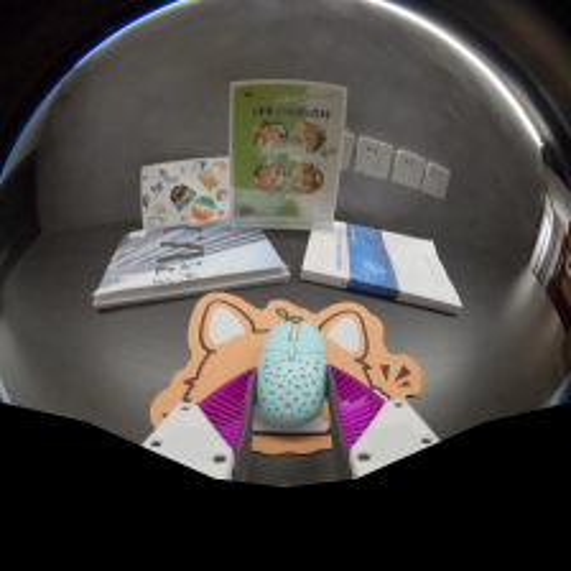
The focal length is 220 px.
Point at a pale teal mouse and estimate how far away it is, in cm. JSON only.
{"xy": [294, 378], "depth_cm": 13.7}
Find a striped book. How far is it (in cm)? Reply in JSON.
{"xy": [192, 263], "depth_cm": 32.1}
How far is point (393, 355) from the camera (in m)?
0.235
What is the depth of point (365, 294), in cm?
33.0
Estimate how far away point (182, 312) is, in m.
0.260
